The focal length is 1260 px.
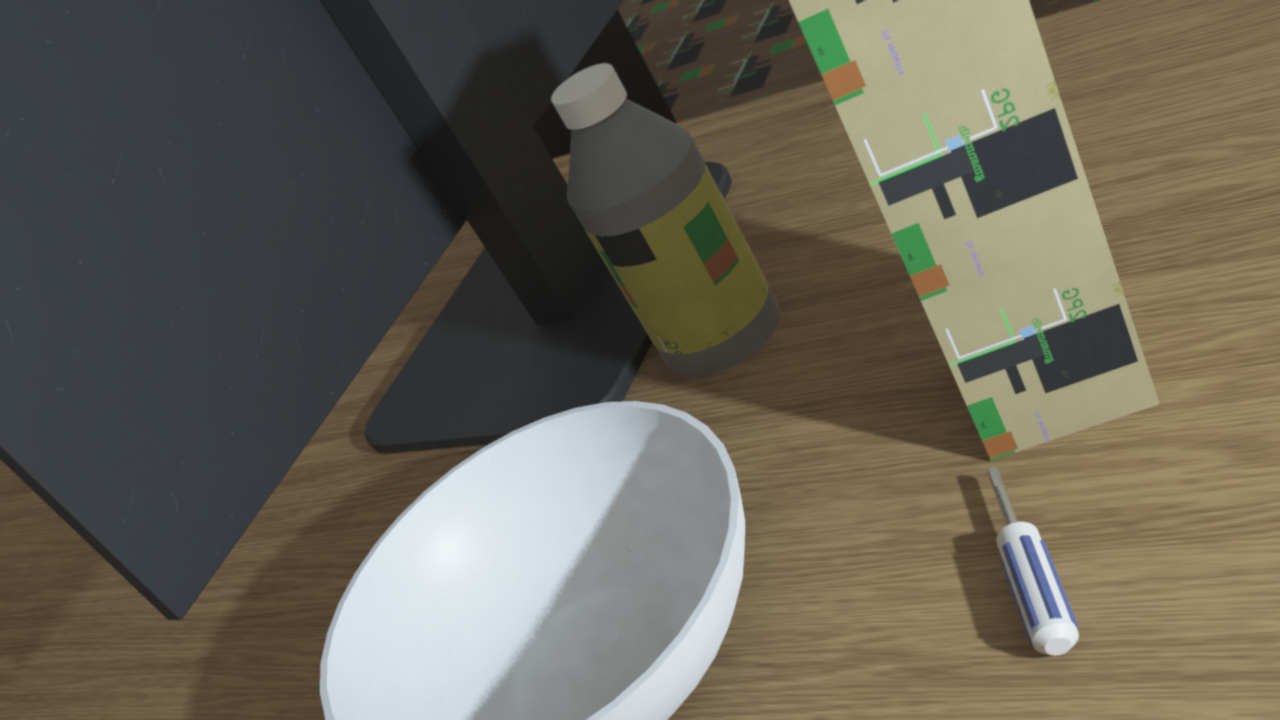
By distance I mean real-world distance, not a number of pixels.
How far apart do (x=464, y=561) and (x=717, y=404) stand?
0.136m

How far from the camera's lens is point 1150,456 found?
435mm

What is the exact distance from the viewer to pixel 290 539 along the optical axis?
657 mm

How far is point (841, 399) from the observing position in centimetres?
53.5

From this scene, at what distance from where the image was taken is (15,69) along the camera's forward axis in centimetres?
45.3

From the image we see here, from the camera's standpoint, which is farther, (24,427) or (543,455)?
(543,455)

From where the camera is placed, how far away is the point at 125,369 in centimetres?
47.7

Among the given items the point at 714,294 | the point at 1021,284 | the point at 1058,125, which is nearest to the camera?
the point at 1058,125

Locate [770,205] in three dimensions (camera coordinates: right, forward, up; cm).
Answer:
(7.1, 68.7, 8.5)

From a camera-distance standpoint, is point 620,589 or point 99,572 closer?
point 620,589

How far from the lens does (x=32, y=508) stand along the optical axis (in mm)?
839

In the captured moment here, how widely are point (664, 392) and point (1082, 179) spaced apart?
0.251 meters

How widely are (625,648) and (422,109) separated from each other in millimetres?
281

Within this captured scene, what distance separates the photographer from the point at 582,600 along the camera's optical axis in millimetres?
508

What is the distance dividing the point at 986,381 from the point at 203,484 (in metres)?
0.305

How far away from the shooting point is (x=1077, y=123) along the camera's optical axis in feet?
1.998

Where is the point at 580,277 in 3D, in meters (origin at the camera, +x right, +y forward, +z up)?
(-0.032, 0.682, 0.045)
